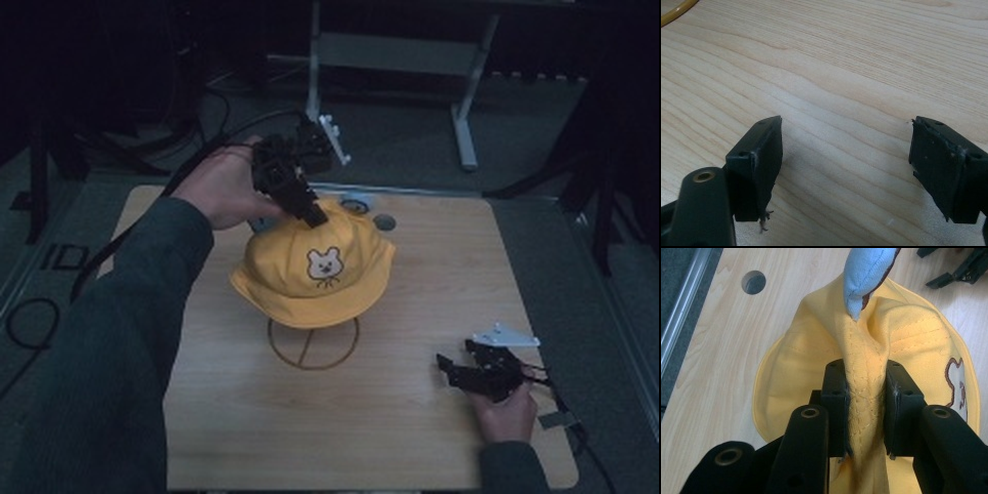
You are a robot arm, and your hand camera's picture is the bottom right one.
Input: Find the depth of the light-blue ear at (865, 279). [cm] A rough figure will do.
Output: around 9 cm
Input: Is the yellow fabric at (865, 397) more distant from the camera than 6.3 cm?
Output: yep
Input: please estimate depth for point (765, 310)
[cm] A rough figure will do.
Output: around 43 cm
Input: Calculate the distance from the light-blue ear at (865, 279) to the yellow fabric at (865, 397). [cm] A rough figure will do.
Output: around 5 cm
